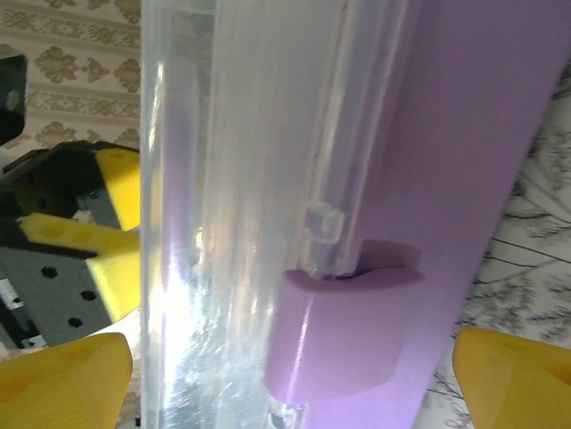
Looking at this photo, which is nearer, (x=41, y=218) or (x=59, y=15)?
(x=41, y=218)

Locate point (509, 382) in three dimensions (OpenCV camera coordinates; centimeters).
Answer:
(4.6, 3.5, 7.1)

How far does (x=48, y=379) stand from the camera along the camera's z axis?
6.7cm

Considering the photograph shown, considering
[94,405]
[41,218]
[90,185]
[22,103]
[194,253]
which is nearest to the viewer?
[94,405]

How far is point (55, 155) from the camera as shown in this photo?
0.664 ft

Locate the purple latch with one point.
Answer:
[343, 331]

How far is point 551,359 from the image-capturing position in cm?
7.1

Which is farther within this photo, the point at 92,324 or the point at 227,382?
the point at 92,324

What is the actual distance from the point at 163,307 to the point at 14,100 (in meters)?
0.134

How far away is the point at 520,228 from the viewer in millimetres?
136

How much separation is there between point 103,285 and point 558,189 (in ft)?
0.591

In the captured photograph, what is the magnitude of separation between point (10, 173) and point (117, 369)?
0.147 meters

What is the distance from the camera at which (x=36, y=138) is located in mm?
654

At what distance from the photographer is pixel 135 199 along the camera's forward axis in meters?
0.222

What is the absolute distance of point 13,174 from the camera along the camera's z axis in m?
0.174

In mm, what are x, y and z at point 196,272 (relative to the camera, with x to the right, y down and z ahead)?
(-30, 19, 114)

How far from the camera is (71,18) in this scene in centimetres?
66.3
